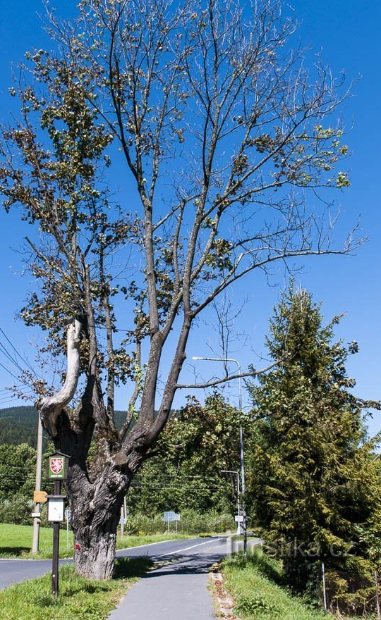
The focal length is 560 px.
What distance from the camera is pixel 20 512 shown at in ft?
253

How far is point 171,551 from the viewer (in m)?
29.2

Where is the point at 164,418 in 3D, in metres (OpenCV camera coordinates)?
(-0.63, 2.56, 13.34)

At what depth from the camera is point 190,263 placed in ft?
47.3

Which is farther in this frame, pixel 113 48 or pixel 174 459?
pixel 174 459

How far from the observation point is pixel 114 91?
14.2m

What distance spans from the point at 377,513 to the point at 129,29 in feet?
51.0

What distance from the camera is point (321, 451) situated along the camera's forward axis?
59.8 ft

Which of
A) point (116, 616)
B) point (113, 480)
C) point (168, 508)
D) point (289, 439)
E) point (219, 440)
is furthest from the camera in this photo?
point (168, 508)

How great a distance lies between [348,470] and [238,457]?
29.4 feet

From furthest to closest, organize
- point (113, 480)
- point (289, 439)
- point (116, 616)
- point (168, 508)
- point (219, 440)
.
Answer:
point (168, 508), point (289, 439), point (219, 440), point (113, 480), point (116, 616)

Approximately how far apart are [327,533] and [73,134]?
13.4 metres

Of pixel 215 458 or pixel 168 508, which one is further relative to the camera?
pixel 168 508

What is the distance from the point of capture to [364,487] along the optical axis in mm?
17618

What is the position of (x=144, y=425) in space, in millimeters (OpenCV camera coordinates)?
(-1075, 2743, 13322)

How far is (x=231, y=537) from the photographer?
43.5m

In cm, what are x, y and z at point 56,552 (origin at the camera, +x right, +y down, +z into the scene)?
(-238, 434, 1006)

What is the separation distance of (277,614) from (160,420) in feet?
17.4

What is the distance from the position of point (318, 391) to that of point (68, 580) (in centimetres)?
1048

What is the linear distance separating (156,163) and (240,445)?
42.8ft

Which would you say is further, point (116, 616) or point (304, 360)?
point (304, 360)

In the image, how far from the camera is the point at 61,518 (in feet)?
33.5

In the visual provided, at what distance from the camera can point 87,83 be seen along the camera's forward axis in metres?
14.5
